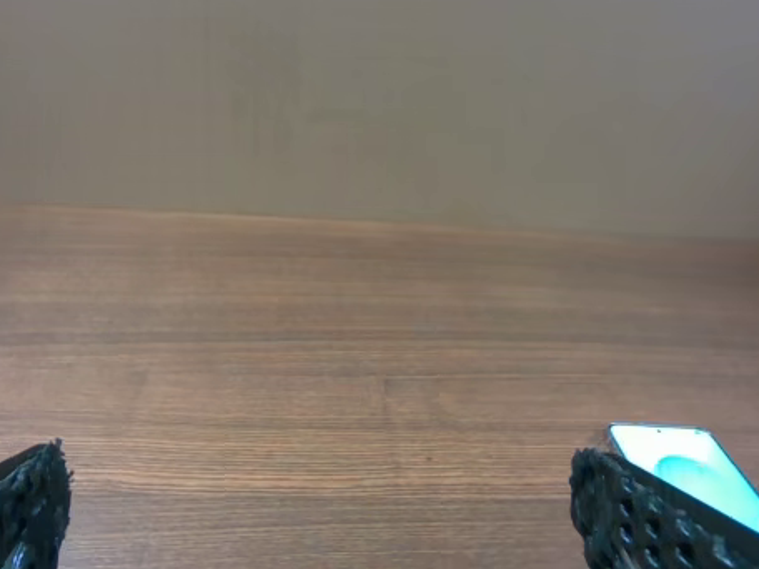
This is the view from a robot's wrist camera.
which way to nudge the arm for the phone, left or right right
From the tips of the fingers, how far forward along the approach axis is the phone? 0.186 meters
